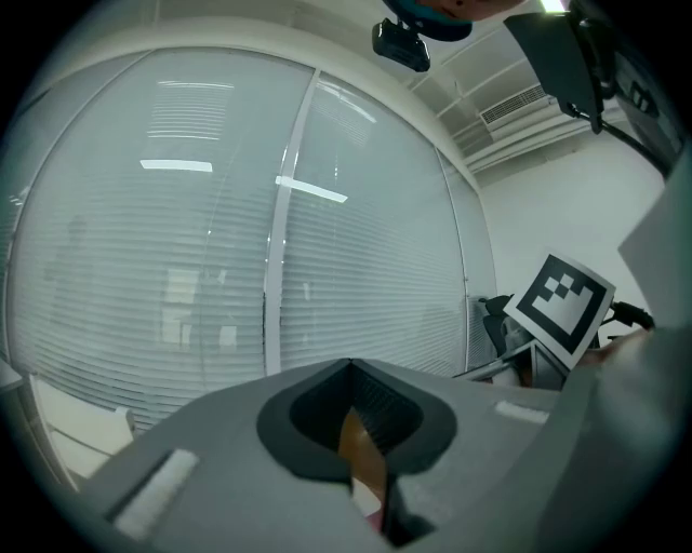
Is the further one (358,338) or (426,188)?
(426,188)

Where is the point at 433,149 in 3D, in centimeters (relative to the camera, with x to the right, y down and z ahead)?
(69.4, -103.2, 103.5)

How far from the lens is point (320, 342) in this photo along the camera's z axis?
40.9cm

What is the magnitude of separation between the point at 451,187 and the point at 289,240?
4.278 feet

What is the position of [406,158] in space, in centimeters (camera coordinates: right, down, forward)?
(32.6, -66.0, 76.3)

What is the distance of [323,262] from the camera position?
1.460 ft

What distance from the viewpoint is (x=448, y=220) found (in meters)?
0.89

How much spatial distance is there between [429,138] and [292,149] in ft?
4.31

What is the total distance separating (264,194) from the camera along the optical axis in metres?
0.37

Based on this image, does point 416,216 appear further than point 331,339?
Yes

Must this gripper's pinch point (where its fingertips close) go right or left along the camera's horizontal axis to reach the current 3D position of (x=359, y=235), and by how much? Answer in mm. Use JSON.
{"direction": "right", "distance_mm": 32}

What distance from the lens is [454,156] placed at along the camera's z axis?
1.37 m

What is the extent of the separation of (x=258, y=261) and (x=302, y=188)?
9.88 inches

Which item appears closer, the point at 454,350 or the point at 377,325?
the point at 377,325

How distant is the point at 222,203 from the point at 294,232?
19.6cm

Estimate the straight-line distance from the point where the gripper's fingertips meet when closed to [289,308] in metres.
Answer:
0.31

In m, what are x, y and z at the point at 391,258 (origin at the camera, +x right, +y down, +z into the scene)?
(0.163, -0.065, 0.581)

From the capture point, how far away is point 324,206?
0.47 metres

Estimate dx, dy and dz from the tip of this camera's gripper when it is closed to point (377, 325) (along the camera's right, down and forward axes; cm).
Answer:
(9.1, 10.6, 40.1)

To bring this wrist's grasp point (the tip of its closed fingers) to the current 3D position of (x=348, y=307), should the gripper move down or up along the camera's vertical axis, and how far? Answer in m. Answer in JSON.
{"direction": "down", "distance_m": 0.036}

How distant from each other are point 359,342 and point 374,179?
0.61 metres

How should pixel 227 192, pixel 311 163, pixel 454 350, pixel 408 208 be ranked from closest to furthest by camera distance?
pixel 227 192 < pixel 311 163 < pixel 408 208 < pixel 454 350

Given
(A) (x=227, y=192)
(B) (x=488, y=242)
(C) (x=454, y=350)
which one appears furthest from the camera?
(B) (x=488, y=242)

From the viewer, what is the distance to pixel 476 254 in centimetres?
110.7

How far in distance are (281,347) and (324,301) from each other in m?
0.16

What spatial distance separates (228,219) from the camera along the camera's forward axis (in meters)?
0.32

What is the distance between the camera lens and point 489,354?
110.7cm
